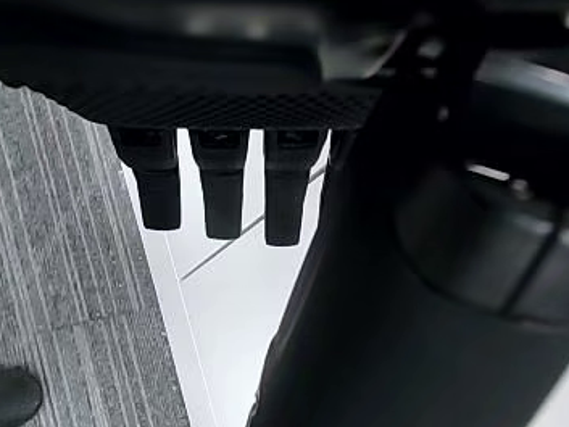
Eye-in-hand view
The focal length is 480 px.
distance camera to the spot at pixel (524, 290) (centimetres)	4.3
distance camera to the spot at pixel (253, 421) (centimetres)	6.2
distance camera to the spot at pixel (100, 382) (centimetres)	55.1
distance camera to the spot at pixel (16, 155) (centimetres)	60.2
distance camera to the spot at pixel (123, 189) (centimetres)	65.3
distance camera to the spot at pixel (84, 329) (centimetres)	56.4
